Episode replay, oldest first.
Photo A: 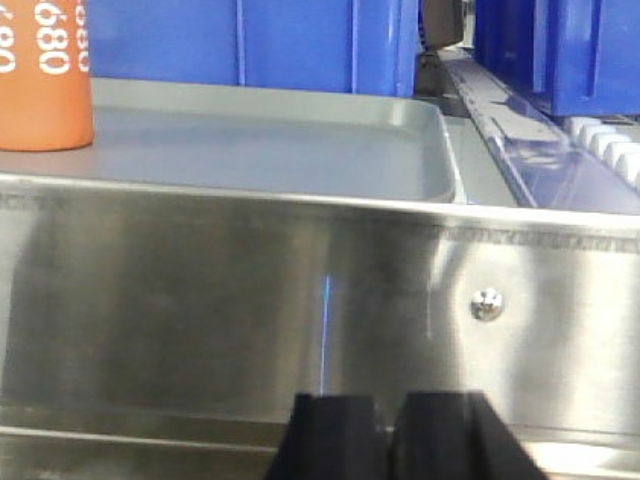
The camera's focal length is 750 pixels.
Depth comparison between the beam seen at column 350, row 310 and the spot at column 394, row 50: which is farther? the spot at column 394, row 50
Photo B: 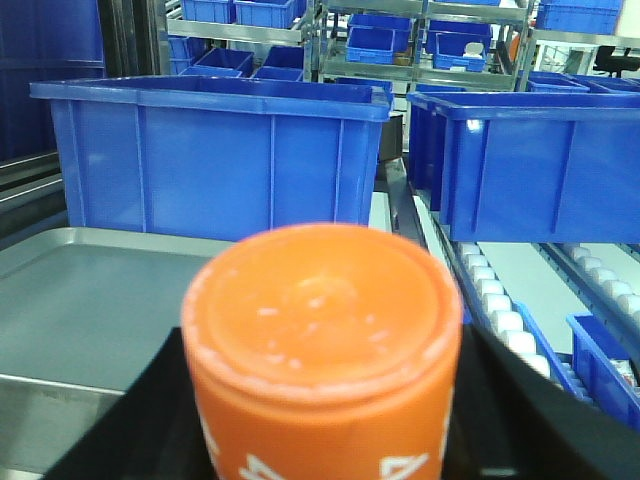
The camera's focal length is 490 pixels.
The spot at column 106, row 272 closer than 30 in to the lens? yes
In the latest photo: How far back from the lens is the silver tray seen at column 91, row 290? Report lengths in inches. 17.3 in
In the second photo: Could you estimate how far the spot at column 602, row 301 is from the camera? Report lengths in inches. 24.9 in
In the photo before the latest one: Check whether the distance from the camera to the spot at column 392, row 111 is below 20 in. yes
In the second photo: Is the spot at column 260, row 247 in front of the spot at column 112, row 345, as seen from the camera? yes
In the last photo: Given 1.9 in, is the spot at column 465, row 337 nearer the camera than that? no
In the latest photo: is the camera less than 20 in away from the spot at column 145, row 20 no
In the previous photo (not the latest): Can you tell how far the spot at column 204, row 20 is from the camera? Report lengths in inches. 17.4 in
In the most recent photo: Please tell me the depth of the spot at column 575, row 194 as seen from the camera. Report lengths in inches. 24.4 in
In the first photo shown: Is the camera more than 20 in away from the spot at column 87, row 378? no
